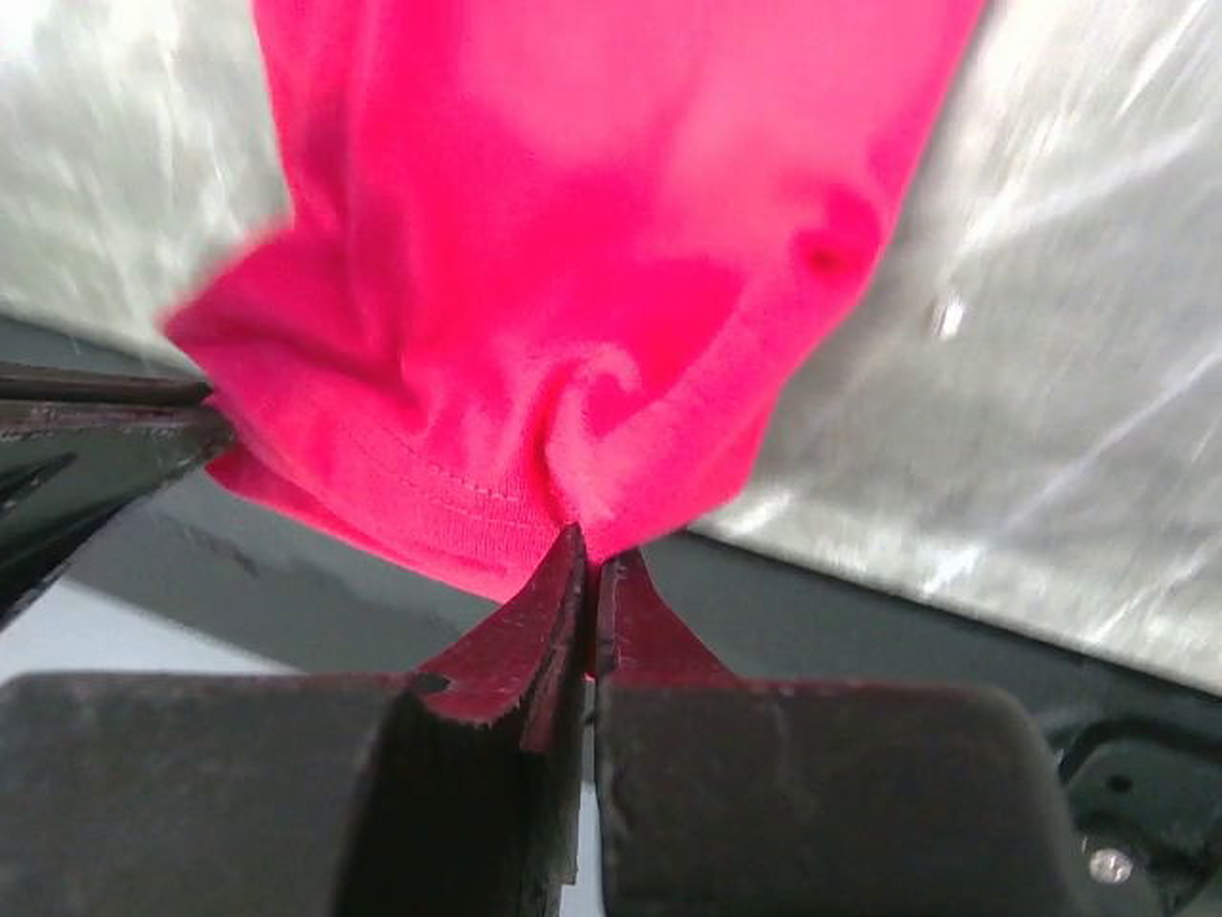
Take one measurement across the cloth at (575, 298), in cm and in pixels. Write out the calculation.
Physical size ≈ 15.5 cm
Opposite edges: (195, 298), (858, 298)
Size in the image = 858 - 195 = 663 px
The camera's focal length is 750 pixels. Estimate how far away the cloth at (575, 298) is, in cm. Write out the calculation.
Depth = focal length · physical size / size in the image = 750 · 15.5 / 663 = 17.5 cm
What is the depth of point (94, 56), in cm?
20.2
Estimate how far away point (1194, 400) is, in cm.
15.6
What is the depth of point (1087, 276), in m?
0.15
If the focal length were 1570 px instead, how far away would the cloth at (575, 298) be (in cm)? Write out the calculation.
Depth = focal length · physical size / size in the image = 1570 · 15.5 / 663 = 36.7 cm
